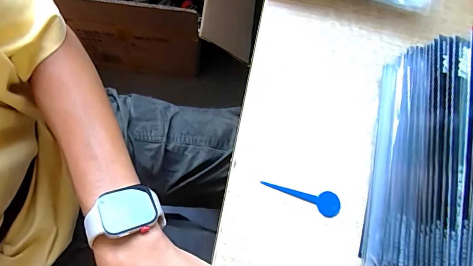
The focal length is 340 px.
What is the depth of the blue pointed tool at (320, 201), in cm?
31.4
